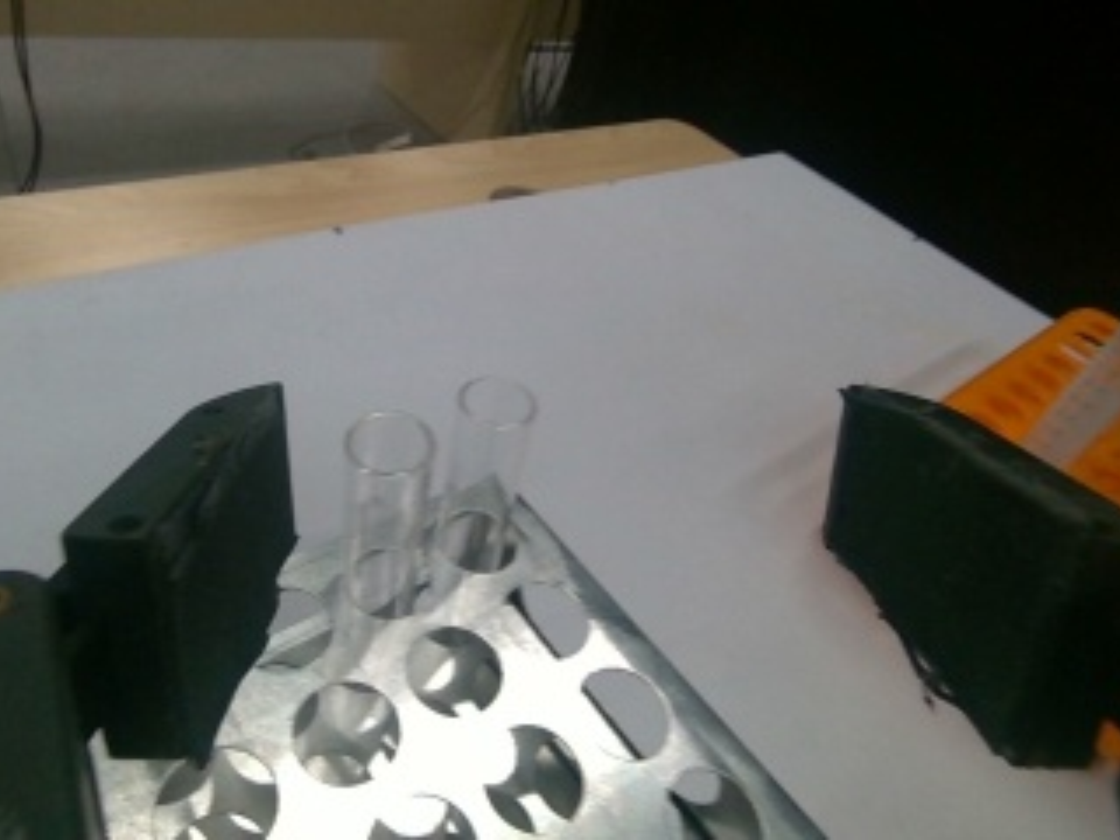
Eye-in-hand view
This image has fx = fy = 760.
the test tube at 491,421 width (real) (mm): 14
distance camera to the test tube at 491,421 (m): 0.141
